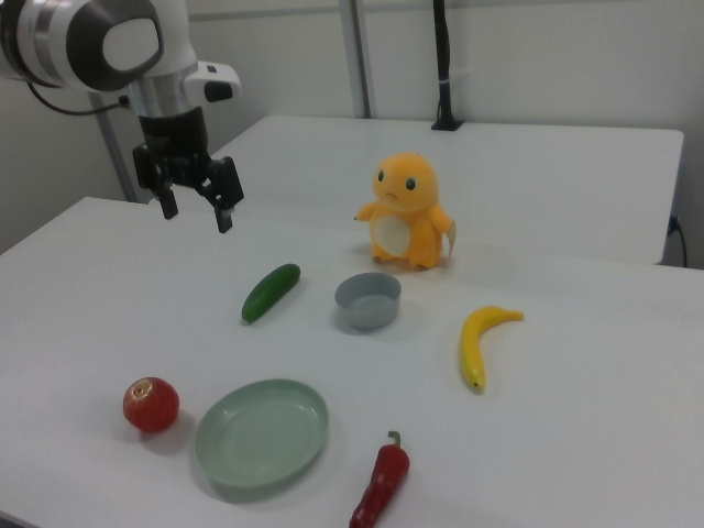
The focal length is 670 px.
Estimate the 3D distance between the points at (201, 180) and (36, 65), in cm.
23.5
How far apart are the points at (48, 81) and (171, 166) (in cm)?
18.8
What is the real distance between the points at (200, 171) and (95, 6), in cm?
23.6
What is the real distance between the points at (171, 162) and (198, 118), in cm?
7.5
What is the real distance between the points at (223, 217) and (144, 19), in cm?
26.9
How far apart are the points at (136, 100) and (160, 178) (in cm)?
12.6
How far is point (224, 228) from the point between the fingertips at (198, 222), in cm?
5.2
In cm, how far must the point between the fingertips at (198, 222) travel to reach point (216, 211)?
5.8
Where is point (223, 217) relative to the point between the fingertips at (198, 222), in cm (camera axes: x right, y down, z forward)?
4.2, -0.5, -4.0
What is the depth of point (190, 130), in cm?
79.6
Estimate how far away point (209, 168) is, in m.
0.827
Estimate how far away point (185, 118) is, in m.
0.791
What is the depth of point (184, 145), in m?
0.800
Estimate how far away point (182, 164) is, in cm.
83.6
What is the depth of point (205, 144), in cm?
82.4
